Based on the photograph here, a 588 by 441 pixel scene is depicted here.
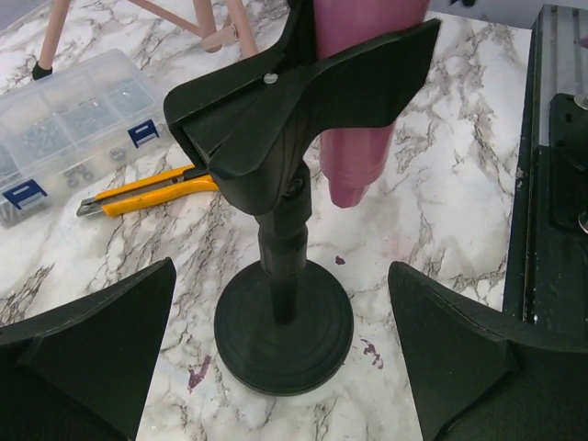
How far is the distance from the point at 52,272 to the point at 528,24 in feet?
2.35

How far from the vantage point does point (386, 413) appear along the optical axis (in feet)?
0.84

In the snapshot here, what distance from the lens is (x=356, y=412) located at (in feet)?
0.84

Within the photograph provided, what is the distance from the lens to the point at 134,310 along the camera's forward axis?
112 millimetres

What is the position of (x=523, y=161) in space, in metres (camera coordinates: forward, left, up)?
(0.384, -0.244, 0.069)

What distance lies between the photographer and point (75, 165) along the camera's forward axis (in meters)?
0.34

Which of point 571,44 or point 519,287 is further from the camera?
point 571,44

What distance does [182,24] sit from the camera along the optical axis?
0.41 meters

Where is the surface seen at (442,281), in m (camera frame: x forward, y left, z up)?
(0.310, -0.126, -0.049)

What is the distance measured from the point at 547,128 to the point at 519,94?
0.202 ft

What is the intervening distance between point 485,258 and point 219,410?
0.840 ft

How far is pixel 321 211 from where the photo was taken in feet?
1.14

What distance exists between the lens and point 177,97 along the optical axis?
10.2cm

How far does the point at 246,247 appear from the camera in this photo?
0.33 m

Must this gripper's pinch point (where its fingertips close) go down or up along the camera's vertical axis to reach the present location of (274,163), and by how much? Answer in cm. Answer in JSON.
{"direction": "up", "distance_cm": 3.5}

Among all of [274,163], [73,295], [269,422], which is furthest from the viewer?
[73,295]

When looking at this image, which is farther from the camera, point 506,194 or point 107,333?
point 506,194

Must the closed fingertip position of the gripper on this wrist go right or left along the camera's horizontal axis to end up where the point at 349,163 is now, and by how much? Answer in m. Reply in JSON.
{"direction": "right", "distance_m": 0.029}

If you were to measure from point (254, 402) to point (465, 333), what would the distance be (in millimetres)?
218

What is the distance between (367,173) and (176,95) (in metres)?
0.09

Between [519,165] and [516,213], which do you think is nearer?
[516,213]

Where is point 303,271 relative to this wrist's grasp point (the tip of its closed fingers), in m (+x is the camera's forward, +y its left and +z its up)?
(0.156, -0.012, -0.020)

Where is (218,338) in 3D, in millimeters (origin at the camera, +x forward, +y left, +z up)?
(274, 60, -87)

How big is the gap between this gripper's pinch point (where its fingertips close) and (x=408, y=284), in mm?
51

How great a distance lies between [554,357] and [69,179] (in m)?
0.40

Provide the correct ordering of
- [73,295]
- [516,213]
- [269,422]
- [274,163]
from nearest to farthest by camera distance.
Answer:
[274,163], [269,422], [73,295], [516,213]

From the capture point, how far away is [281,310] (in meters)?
0.25
